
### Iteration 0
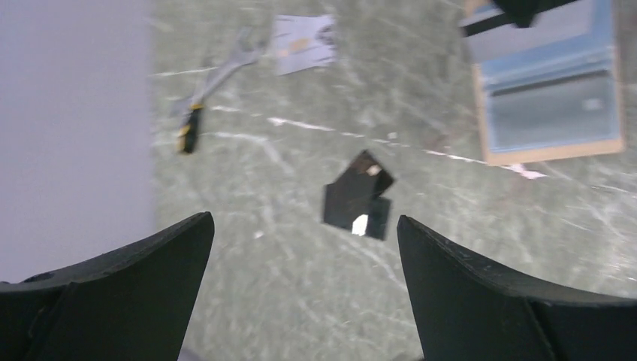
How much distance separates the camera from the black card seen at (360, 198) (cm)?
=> 40.4
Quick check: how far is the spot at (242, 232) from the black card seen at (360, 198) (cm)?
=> 22.0
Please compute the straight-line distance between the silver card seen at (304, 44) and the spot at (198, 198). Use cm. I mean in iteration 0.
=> 31.9
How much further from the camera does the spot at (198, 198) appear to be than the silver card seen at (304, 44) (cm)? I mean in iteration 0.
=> 16.0

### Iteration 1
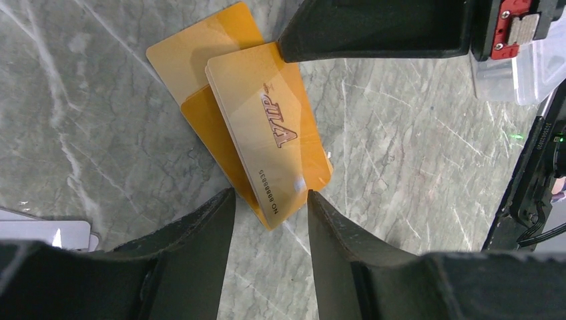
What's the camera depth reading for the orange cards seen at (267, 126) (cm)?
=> 14.6
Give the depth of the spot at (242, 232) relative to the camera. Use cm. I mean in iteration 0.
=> 52.3
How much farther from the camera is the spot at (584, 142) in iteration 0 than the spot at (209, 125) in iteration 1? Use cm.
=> 13.9
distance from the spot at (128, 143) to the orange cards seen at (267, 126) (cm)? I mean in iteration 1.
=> 6.4
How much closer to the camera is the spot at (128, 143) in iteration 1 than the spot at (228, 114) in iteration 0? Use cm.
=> 36.5
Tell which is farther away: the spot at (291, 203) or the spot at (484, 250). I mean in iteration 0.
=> spot at (291, 203)
